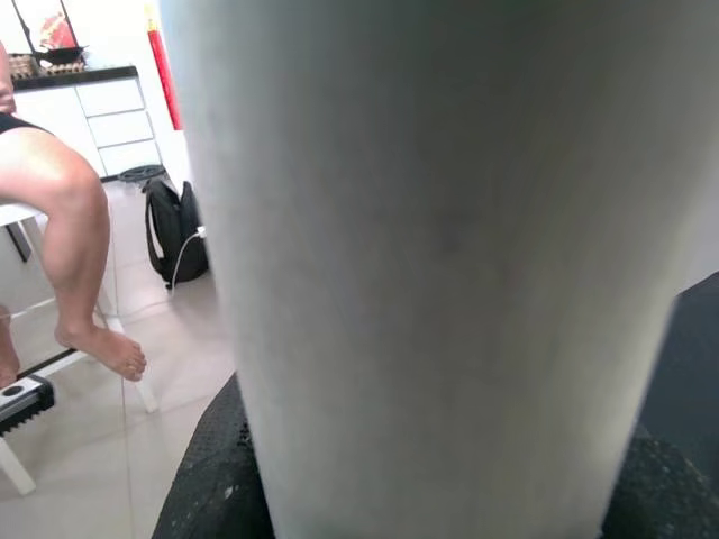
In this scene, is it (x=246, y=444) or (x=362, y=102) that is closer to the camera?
(x=362, y=102)

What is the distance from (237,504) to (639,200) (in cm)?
6.2

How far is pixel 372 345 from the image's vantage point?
0.053m

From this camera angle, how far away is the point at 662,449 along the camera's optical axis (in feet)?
0.214

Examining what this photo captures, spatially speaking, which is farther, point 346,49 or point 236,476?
point 236,476

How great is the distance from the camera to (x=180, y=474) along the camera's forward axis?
0.207ft

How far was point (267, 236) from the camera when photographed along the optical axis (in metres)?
0.052

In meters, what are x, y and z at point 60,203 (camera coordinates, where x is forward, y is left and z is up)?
(1.036, 0.687, 0.143)

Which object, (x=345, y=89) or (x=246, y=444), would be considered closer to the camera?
(x=345, y=89)

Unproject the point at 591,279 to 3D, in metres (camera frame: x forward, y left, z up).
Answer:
(0.051, -0.026, -0.001)

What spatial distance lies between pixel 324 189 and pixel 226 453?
4.1cm

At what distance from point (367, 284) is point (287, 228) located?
0.011 m

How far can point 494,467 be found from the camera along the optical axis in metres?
0.060

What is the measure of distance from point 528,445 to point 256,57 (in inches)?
2.22

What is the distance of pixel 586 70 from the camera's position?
4.2cm

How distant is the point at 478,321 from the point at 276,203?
0.026 m

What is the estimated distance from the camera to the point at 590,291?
51mm

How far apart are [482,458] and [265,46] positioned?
0.181 ft

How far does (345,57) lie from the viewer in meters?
0.042

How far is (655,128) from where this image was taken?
4.6 centimetres

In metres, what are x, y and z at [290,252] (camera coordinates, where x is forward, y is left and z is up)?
(0.051, 0.008, 0.002)
